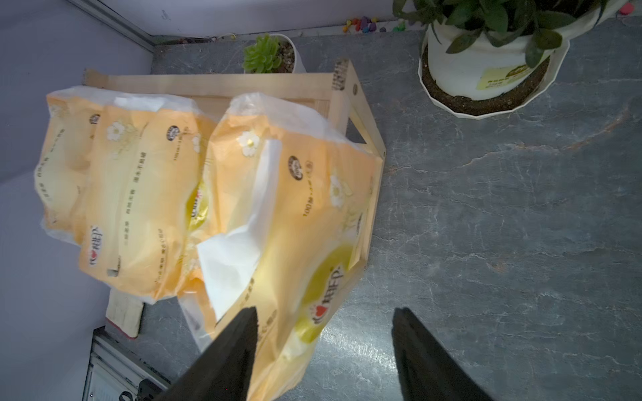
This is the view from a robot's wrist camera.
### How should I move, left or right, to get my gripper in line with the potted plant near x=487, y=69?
Right!

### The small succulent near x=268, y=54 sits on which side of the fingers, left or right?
Left, judging by the image.

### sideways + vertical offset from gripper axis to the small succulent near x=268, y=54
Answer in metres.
Move 0.079 m left and 0.112 m up.

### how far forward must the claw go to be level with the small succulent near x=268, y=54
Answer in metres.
Around 0.301 m to go.

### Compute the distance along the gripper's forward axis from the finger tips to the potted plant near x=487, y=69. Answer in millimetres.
195 mm from the fingertips.

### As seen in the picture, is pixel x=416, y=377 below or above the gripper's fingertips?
Pixel x=416, y=377 appears below the gripper's fingertips in the picture.

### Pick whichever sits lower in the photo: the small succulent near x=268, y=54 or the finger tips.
The finger tips are lower in the photo.

